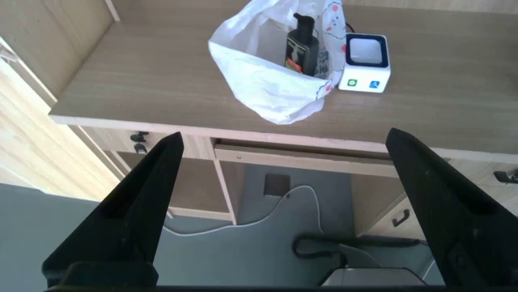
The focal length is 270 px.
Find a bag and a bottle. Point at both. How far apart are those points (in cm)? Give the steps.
Bag: at (283, 93), depth: about 47.3 cm
Bottle: at (303, 43), depth: about 49.8 cm
Offset across the image: about 10.5 cm
Depth offset = 49.8 - 47.3 = 2.5 cm
Distance = sqrt(offset across the image^2 + depth offset^2) = sqrt(10.5^2 + 2.5^2) = 10.8 cm
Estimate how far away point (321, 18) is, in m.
0.567
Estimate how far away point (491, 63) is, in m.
0.629
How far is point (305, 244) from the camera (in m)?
1.074
